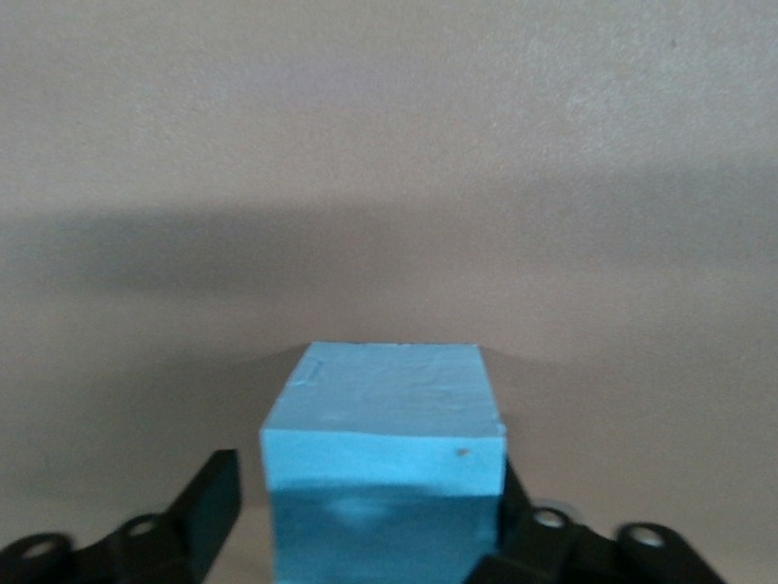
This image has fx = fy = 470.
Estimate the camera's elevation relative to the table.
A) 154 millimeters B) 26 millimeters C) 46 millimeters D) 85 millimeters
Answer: A) 154 millimeters
